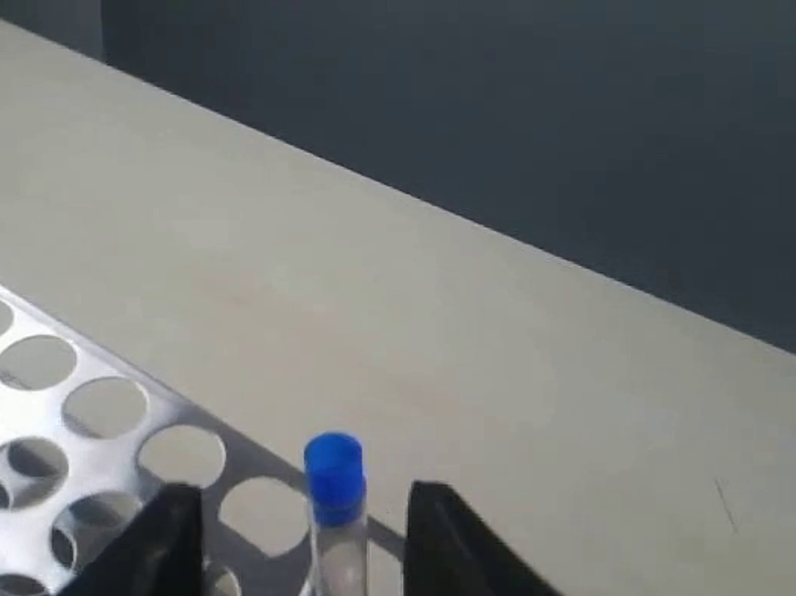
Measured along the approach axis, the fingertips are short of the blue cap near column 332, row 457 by 0.028 m.
